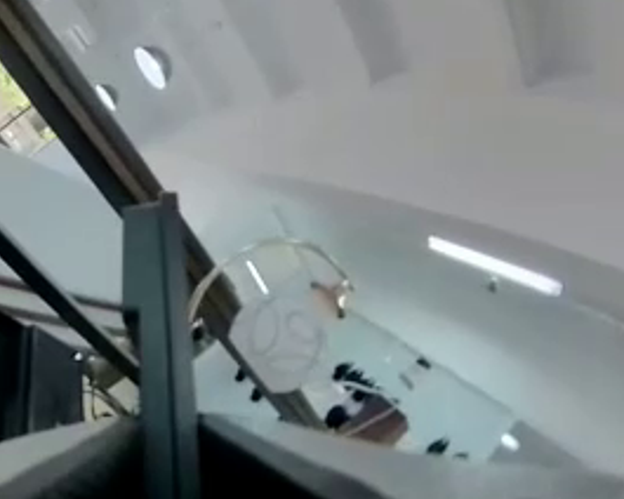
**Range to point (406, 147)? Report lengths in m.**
2.66

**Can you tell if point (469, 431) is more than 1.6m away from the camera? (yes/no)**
Yes.

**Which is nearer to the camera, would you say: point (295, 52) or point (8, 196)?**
point (8, 196)

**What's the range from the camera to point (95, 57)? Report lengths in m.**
4.85

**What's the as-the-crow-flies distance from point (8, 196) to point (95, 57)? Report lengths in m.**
5.09

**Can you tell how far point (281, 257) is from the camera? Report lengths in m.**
4.44

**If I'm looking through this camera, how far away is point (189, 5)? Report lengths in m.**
4.03

